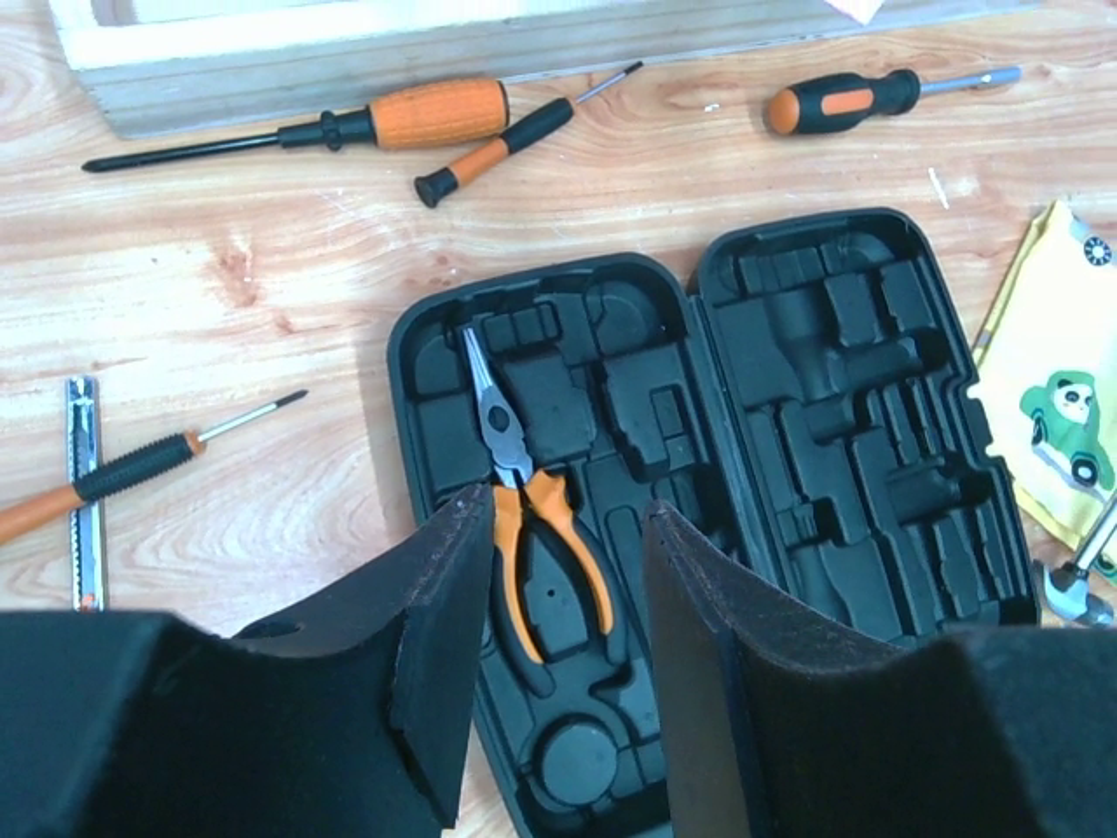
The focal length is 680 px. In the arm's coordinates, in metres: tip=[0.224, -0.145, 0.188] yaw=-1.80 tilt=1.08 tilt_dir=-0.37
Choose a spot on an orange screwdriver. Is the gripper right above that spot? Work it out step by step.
Orange screwdriver: at (831, 103)
Spot straight below the gripper: (469, 531)
Offset right in the image ≈ 0.179 m
Offset up in the image ≈ 0.234 m
Image right, in the arm's axes = (cos(yaw), sin(yaw)) = (cos(-1.80), sin(-1.80)) = (-0.227, -0.974)
Image up, in the arm's axes = (-sin(yaw), cos(yaw)) = (0.974, -0.227)
Move = offset right · image right + offset up · image up = 0.179 · (-0.227, -0.974) + 0.234 · (0.974, -0.227) = (0.187, -0.227) m
New position = tip + move = (0.224, -0.145) + (0.187, -0.227) = (0.411, -0.372) m
Distance to move = √(0.187² + (-0.227)²) = 0.294 m
Lined up (within 0.02 m)? 0.294 ≥ 0.02, so no
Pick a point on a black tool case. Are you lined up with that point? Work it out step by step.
Black tool case: at (786, 402)
Spot straight below the gripper: (469, 531)
Offset right in the image ≈ 0.153 m
Offset up in the image ≈ 0.069 m
Image right, in the arm's axes = (cos(yaw), sin(yaw)) = (cos(-1.80), sin(-1.80)) = (-0.227, -0.974)
Image up, in the arm's axes = (-sin(yaw), cos(yaw)) = (0.974, -0.227)
Move = offset right · image right + offset up · image up = 0.153 · (-0.227, -0.974) + 0.069 · (0.974, -0.227) = (0.032, -0.165) m
New position = tip + move = (0.224, -0.145) + (0.032, -0.165) = (0.256, -0.310) m
Distance to move = √(0.032² + (-0.165)²) = 0.168 m
Lined up (within 0.02 m)? 0.168 ≥ 0.02, so no
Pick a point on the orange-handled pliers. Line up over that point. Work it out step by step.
Orange-handled pliers: at (501, 432)
Spot straight below the gripper: (469, 531)
Offset right in the image ≈ 0.009 m
Offset up in the image ≈ 0.043 m
Image right, in the arm's axes = (cos(yaw), sin(yaw)) = (cos(-1.80), sin(-1.80)) = (-0.227, -0.974)
Image up, in the arm's axes = (-sin(yaw), cos(yaw)) = (0.974, -0.227)
Move = offset right · image right + offset up · image up = 0.009 · (-0.227, -0.974) + 0.043 · (0.974, -0.227) = (0.040, -0.019) m
New position = tip + move = (0.224, -0.145) + (0.040, -0.019) = (0.264, -0.164) m
Distance to move = √(0.040² + (-0.019)²) = 0.044 m
Lined up before moving (within 0.02 m)? 0.044 ≥ 0.02, so no
